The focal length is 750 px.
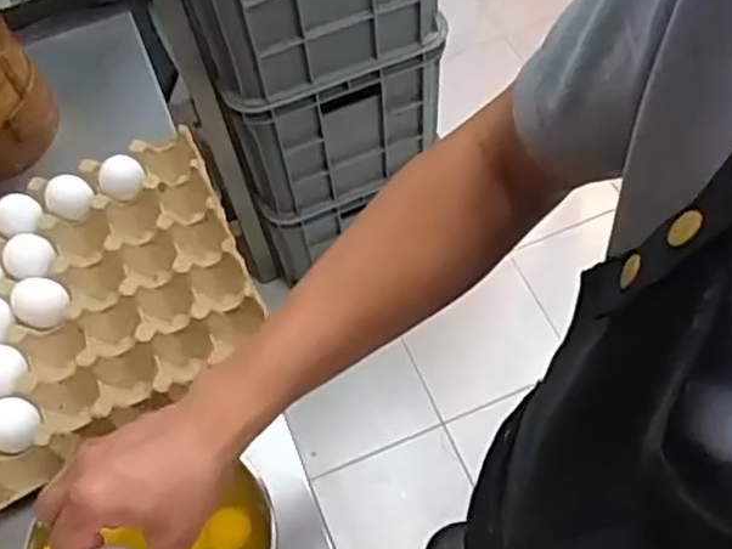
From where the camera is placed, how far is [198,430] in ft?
1.316

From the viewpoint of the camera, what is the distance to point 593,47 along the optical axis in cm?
32.9

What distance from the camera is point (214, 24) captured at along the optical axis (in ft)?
3.260

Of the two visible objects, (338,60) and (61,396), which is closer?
(61,396)

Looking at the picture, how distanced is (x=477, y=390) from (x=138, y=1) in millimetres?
941

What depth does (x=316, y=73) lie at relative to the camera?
110.0 centimetres

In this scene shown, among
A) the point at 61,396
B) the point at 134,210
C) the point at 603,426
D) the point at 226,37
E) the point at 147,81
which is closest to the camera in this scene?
the point at 603,426

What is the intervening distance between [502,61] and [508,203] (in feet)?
5.336

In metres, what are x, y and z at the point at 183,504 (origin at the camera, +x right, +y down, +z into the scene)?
(-0.101, 0.127, 0.405)

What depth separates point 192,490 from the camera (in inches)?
15.91

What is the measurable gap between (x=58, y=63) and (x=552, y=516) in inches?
29.56

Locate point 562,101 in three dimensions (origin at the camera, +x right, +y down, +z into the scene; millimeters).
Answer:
(91, -80, 350)

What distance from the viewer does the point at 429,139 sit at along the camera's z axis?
1.318 m

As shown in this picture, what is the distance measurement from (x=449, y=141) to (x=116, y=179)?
1.212 feet

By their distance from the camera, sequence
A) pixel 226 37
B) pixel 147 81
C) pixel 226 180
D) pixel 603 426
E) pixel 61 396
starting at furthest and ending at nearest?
pixel 226 180 → pixel 226 37 → pixel 147 81 → pixel 61 396 → pixel 603 426

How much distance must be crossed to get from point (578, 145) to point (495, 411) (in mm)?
1127

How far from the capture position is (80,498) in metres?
0.393

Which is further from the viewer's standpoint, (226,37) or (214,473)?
(226,37)

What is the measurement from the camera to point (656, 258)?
30.0 centimetres

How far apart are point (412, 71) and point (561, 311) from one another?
56.7 centimetres

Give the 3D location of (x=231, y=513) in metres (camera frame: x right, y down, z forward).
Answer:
(-0.092, 0.164, 0.504)

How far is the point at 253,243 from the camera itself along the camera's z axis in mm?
1480

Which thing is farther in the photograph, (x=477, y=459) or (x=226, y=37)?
(x=477, y=459)
